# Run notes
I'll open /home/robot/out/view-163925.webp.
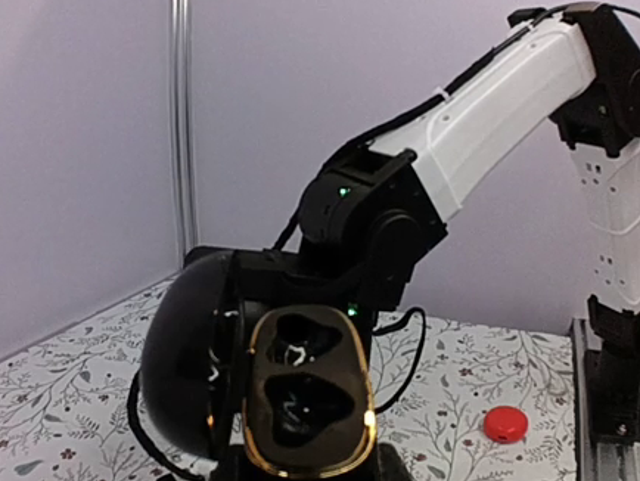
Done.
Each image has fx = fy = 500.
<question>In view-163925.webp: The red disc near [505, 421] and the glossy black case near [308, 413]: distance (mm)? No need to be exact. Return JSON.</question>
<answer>{"estimate_mm": 480}</answer>
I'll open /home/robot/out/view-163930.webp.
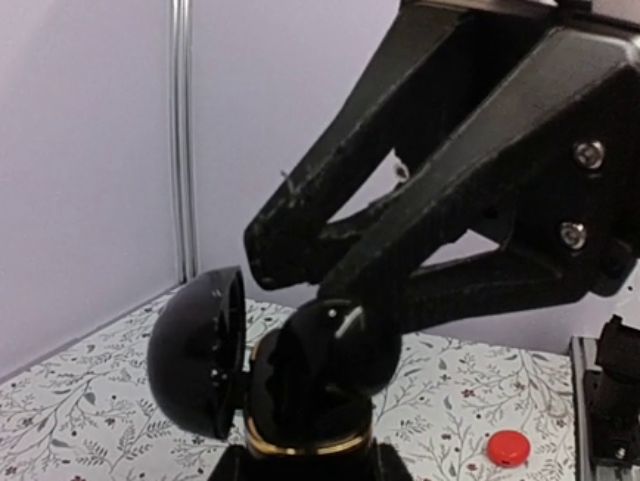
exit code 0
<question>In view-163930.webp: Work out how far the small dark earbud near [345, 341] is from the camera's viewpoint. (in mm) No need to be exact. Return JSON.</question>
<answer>{"estimate_mm": 76}</answer>
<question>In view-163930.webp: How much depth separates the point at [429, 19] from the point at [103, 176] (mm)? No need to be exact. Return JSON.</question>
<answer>{"estimate_mm": 652}</answer>
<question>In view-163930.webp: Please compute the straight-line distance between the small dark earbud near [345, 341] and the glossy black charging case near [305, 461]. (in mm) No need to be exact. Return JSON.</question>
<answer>{"estimate_mm": 20}</answer>
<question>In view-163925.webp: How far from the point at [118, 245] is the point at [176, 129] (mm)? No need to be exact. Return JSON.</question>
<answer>{"estimate_mm": 255}</answer>
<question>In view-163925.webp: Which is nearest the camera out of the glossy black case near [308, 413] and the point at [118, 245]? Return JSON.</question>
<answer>{"estimate": "glossy black case near [308, 413]"}</answer>
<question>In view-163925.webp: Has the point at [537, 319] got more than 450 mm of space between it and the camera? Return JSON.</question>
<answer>{"estimate": true}</answer>
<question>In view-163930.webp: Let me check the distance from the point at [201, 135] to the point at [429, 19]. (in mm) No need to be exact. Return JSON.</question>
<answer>{"estimate_mm": 855}</answer>
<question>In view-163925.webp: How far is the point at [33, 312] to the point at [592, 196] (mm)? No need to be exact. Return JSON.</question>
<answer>{"estimate_mm": 739}</answer>
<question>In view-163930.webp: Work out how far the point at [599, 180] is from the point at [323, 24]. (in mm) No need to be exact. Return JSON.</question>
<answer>{"estimate_mm": 756}</answer>
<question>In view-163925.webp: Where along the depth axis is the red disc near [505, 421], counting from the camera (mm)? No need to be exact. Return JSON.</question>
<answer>{"estimate_mm": 487}</answer>
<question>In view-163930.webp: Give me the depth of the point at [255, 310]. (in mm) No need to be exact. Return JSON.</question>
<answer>{"estimate_mm": 851}</answer>
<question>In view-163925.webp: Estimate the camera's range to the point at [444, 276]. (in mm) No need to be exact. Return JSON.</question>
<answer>{"estimate_mm": 806}</answer>
